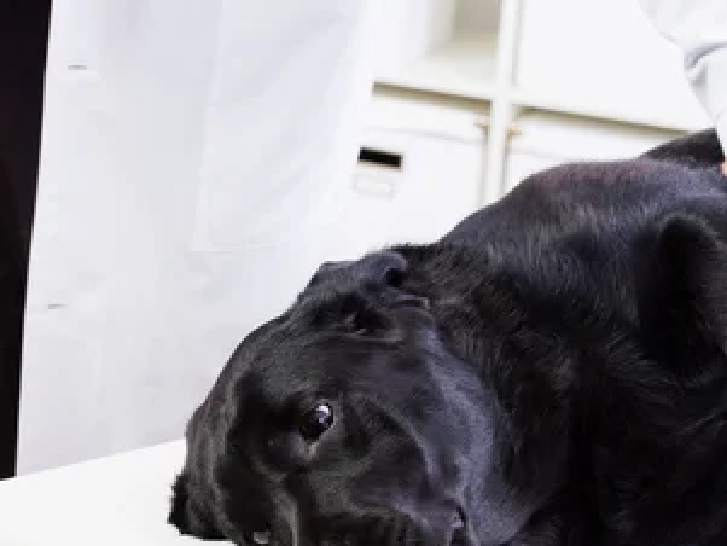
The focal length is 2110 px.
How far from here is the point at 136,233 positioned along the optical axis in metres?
1.64

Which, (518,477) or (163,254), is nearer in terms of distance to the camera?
(518,477)

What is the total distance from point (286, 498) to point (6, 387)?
0.60m

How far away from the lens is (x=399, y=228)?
3565mm

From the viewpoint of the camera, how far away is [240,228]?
5.46ft

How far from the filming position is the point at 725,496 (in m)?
1.33

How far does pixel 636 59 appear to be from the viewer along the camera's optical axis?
3.40 meters

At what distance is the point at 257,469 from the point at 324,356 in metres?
0.08

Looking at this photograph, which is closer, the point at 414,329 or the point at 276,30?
the point at 414,329

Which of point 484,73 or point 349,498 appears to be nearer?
point 349,498

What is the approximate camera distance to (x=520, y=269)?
1.36 meters

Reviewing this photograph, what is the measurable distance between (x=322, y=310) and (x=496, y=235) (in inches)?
7.0

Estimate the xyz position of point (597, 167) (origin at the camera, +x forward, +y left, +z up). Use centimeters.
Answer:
(145, -16, 7)

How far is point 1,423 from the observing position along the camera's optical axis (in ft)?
5.71

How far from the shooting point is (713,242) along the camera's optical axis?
1.33m

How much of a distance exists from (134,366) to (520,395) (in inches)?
18.1

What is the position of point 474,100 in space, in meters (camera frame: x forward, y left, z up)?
(3.61, -0.19, 0.30)

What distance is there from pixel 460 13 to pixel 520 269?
2.62 meters

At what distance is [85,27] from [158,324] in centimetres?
24

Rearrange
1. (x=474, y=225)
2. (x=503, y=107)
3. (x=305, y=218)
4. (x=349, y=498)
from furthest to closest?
(x=503, y=107)
(x=305, y=218)
(x=474, y=225)
(x=349, y=498)

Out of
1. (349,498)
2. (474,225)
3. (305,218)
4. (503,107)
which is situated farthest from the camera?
(503,107)

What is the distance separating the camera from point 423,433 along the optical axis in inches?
47.8

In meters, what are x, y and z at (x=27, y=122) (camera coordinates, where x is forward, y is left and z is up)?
(1.66, 0.26, 0.12)
